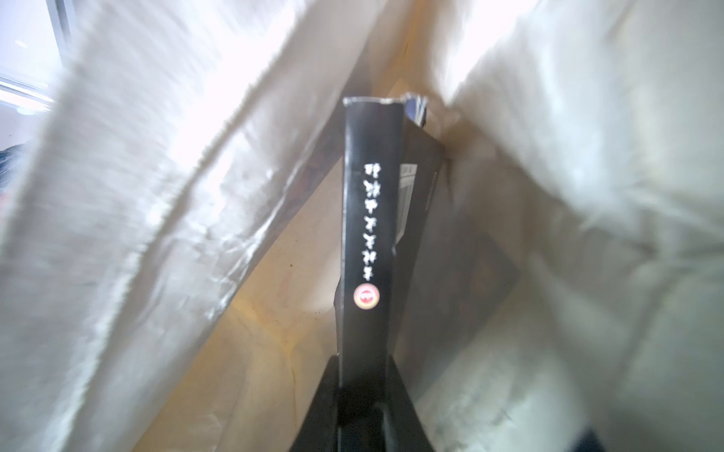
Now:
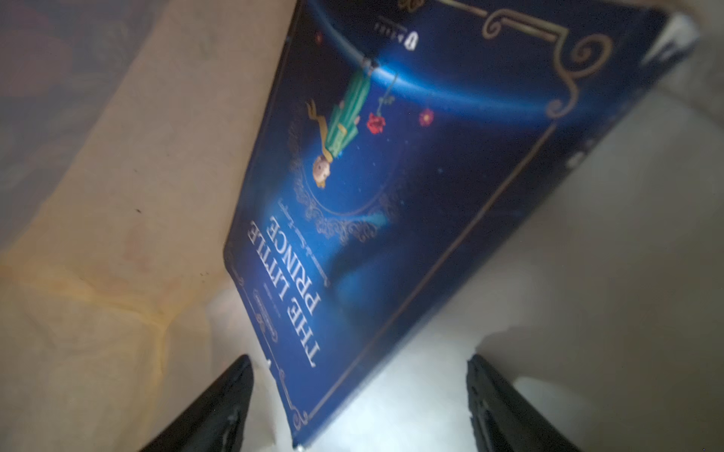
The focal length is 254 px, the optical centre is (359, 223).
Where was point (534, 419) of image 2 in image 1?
on the gripper
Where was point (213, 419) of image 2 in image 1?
on the gripper
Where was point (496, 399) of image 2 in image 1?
on the gripper
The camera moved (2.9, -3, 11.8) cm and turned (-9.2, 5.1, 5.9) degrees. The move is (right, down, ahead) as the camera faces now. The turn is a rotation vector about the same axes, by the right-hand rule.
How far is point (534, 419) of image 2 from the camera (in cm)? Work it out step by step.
In image 1: it moves with the camera, so can't triangulate
Depth ≈ 6.5 cm
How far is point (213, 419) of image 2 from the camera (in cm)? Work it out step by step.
In image 1: it moves with the camera, so can't triangulate
Depth ≈ 7.0 cm
